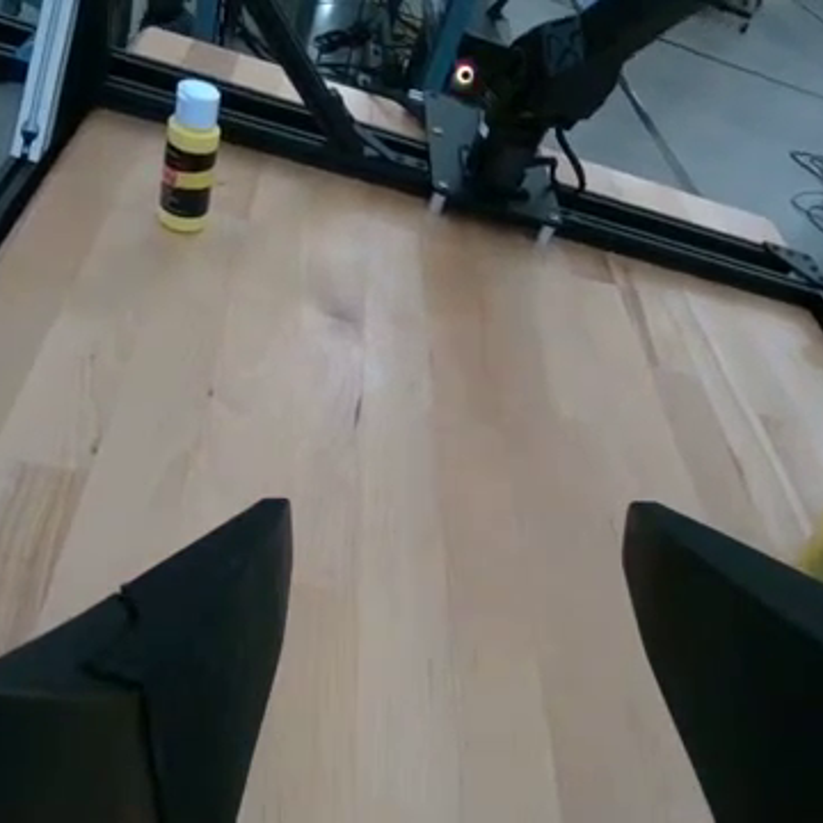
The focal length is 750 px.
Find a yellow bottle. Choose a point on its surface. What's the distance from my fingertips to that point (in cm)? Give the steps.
Where the fingertips would meet: at (469, 533), depth ≈ 10.9 cm
Yellow bottle: at (195, 136), depth ≈ 48.1 cm
Forward = object depth − fingertip depth = 48.1 − 10.9 = 37.2 cm
Right of the fingertips ≈ -14.1 cm
Down from the fingertips ≈ -19.4 cm
Straight-line distance = √(forward² + right² + down²) = √(37.2² + (-14.1)² + (-19.4)²) = 44.3 cm
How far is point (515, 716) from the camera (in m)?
0.352
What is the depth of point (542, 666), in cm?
37.6
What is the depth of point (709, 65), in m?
4.752
